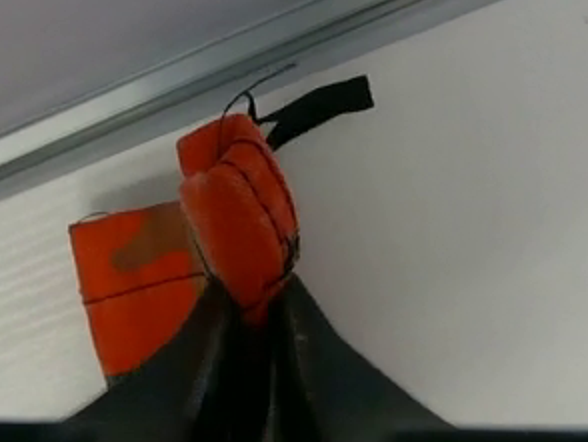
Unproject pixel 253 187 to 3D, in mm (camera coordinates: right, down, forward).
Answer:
(-8, -6, 143)

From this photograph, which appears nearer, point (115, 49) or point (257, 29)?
point (115, 49)

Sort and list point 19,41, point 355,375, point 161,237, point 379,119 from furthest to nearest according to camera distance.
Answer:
point 379,119 → point 161,237 → point 19,41 → point 355,375

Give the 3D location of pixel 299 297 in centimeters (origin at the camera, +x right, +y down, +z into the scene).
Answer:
(0.1, 1.3, 13.9)

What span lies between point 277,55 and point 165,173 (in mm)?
55

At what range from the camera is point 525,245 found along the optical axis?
0.264 m

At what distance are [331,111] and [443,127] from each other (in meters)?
0.037

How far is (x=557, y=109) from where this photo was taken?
0.859ft

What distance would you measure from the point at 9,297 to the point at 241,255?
15.1 cm

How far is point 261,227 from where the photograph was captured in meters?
0.138

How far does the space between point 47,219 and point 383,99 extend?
0.389 ft

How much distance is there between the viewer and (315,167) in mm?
260

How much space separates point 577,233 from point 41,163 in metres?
0.183

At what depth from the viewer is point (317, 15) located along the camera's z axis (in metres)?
0.265

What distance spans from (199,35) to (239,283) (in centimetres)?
13.7

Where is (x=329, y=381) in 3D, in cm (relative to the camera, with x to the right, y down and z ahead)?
(0.4, 2.0, 9.8)

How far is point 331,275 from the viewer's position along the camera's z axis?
261 mm

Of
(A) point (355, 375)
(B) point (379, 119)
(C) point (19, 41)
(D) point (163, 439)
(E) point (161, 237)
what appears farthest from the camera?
(B) point (379, 119)

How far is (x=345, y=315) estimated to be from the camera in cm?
26.3

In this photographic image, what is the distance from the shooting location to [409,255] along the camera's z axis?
26.3 centimetres

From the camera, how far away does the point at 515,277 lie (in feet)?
0.867

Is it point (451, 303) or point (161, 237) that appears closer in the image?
point (161, 237)

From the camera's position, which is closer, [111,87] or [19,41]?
[19,41]
